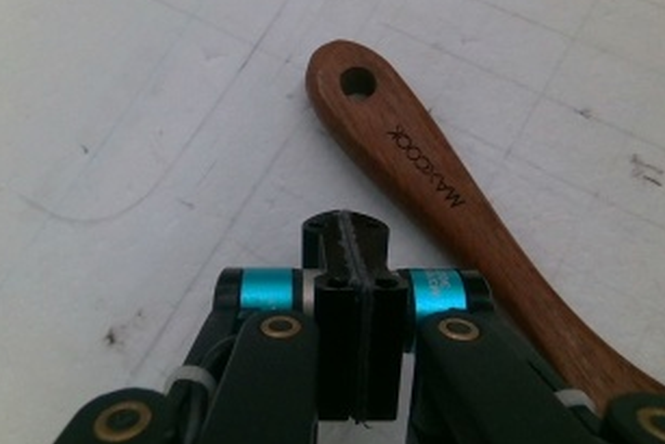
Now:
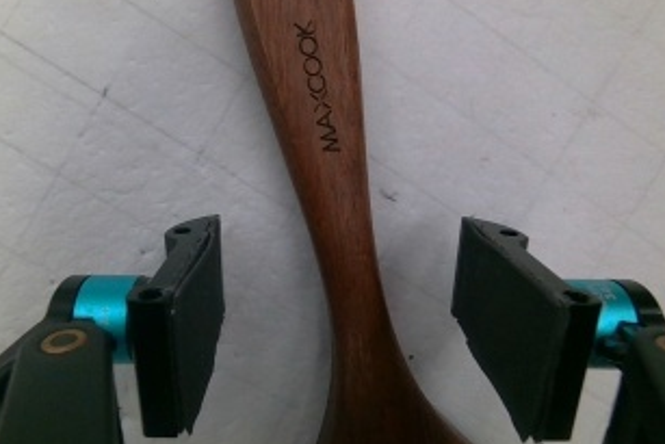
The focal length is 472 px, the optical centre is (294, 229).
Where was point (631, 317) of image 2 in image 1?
on the gripper
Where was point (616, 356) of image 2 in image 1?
on the gripper
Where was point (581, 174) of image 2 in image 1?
out of view
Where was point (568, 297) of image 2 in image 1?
on the gripper
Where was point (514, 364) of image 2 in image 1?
on the gripper
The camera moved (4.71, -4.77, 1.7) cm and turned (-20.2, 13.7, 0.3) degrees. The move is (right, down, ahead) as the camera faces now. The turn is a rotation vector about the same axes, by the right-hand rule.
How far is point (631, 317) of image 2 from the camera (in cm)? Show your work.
Same point in image 1: it moves with the camera, so can't triangulate
Estimated depth ≈ 6.9 cm
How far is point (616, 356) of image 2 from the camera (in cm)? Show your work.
Same point in image 1: it moves with the camera, so can't triangulate
Estimated depth ≈ 6.8 cm
